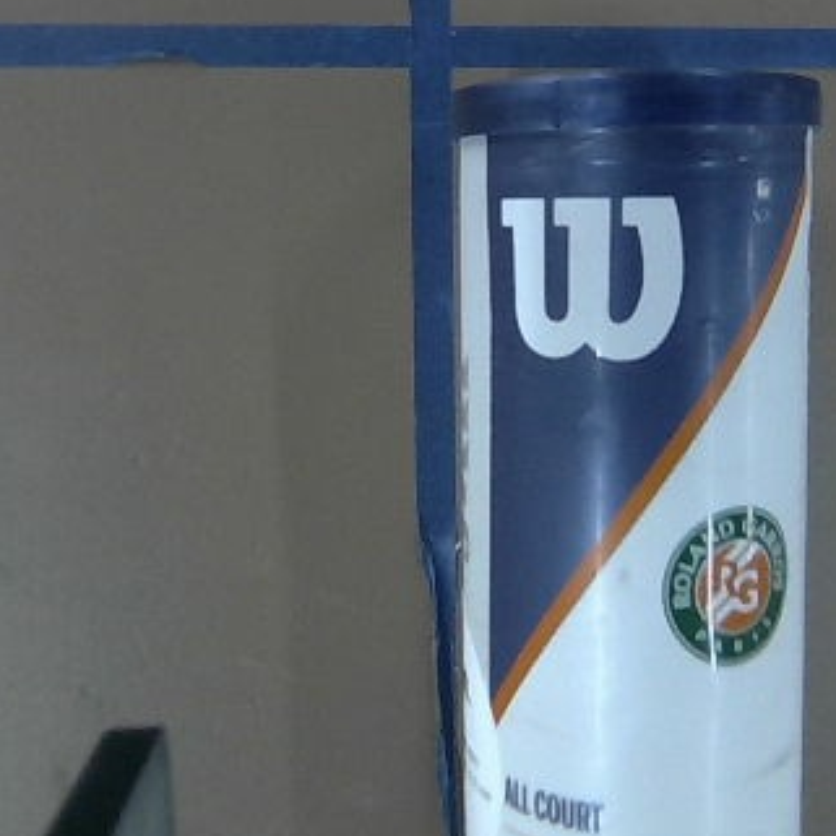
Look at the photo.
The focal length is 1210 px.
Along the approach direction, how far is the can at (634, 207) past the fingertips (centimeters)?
Close to 7.0 cm.
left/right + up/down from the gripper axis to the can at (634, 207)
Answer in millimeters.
It's 24 mm right and 70 mm up.
